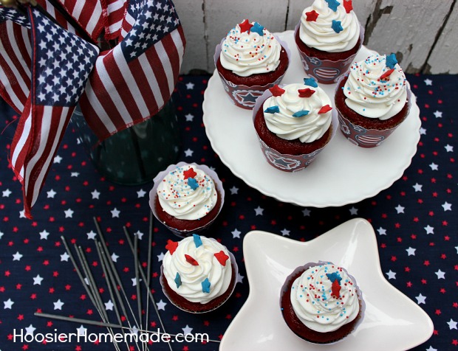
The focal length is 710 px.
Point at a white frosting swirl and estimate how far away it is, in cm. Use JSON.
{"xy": [323, 299], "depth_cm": 58.5}
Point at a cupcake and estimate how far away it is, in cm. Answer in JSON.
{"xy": [372, 100], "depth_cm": 62.4}
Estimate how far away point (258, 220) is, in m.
0.690
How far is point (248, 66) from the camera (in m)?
0.645
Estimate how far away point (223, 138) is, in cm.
66.4
